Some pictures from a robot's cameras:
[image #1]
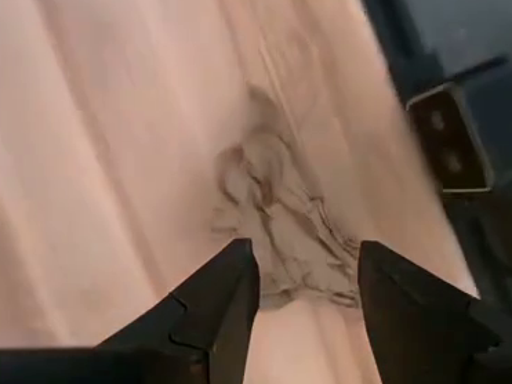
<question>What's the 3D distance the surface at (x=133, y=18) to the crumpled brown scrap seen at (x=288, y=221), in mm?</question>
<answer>It comes to 118 millimetres.</answer>
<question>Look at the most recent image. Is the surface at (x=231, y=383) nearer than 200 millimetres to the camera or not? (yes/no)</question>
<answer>Yes.</answer>
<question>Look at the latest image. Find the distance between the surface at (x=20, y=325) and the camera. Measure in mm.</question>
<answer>Its depth is about 206 millimetres.</answer>
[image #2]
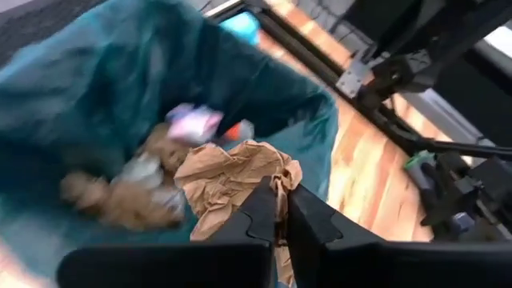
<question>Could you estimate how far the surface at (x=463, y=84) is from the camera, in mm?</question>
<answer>About 1019 millimetres.</answer>
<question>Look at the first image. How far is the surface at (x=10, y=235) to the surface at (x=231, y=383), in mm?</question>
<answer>~167 millimetres</answer>
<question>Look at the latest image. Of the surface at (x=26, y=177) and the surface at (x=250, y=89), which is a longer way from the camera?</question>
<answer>The surface at (x=250, y=89) is farther.</answer>
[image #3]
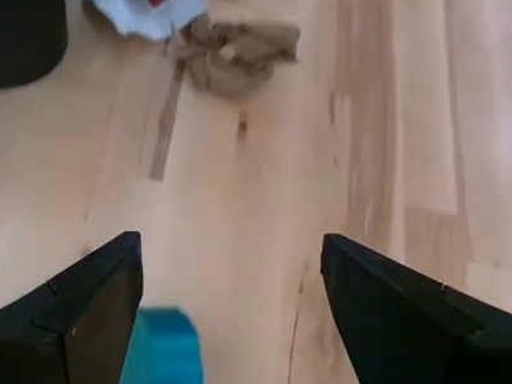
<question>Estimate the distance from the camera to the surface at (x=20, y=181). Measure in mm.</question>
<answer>Estimated at 250 millimetres.</answer>
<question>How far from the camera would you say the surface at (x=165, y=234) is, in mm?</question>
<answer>266 millimetres from the camera.</answer>
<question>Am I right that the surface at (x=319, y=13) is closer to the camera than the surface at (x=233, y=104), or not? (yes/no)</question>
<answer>No.</answer>
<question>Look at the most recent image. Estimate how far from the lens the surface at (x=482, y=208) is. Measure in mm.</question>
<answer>The camera is 338 millimetres from the surface at (x=482, y=208).</answer>
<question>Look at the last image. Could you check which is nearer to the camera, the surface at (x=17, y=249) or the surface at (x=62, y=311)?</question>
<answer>The closer one is the surface at (x=62, y=311).</answer>
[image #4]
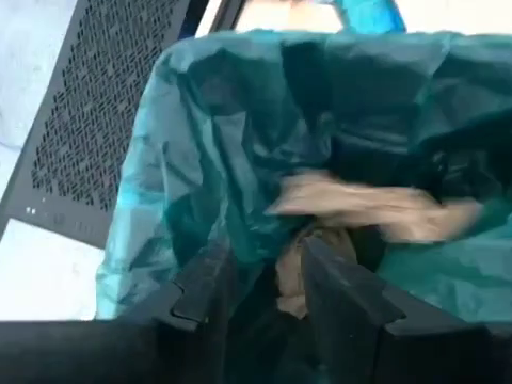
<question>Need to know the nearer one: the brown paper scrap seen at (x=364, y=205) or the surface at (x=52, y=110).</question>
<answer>The brown paper scrap seen at (x=364, y=205) is closest.</answer>
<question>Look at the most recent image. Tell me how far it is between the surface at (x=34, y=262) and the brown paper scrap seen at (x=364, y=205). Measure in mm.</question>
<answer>I'd say 1449 millimetres.</answer>
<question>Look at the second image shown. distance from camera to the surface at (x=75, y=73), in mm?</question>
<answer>It's roughly 159 millimetres from the lens.</answer>
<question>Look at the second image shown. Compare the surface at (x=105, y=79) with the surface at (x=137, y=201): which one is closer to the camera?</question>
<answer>That would be the surface at (x=105, y=79).</answer>
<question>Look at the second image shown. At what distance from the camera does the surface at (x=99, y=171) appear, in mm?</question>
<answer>Looks like 211 millimetres.</answer>
